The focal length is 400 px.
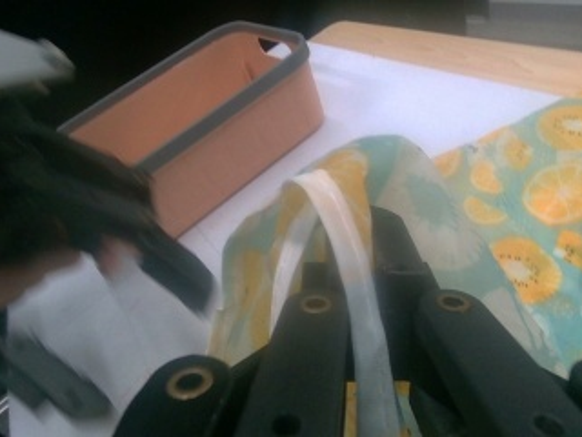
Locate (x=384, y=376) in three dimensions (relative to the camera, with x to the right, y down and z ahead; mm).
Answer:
(17, 29, 72)

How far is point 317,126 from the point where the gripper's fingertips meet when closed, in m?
0.309

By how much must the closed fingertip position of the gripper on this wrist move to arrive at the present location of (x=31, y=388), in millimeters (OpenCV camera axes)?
(-104, 50, 26)

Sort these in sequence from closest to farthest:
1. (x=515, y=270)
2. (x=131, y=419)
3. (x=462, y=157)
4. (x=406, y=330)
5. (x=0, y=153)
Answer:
(x=131, y=419) → (x=406, y=330) → (x=0, y=153) → (x=515, y=270) → (x=462, y=157)

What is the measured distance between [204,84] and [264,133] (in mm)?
172

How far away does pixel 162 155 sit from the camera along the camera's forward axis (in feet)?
1.085

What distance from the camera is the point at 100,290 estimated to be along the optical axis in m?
0.373

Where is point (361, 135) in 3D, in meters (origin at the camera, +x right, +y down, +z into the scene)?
(0.068, -0.079, 0.375)

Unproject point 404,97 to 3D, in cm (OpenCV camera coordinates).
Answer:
(11.5, -12.2, 38.9)

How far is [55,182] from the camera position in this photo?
173 mm

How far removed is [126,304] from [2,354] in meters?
0.217

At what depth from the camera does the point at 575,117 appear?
0.843 feet

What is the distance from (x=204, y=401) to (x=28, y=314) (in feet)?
1.335

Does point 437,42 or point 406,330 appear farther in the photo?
point 437,42

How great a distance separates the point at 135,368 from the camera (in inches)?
11.81

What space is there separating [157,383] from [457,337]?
4.6cm

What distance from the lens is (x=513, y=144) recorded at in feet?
0.906

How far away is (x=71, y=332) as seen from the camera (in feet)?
1.149

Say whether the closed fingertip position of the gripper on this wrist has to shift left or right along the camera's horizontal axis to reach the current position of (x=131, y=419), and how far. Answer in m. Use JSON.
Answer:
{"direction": "left", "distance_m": 0.039}

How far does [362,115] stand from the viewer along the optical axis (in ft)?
1.293

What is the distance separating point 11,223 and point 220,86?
0.380m

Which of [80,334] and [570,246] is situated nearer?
[570,246]

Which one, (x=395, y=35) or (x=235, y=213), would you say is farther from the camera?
(x=395, y=35)

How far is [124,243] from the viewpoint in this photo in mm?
182

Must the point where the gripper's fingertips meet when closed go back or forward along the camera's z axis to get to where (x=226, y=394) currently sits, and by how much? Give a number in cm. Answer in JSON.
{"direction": "back", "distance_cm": 5.4}

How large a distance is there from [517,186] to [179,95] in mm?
391

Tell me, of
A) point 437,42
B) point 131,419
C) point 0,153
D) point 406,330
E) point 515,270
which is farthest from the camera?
point 437,42
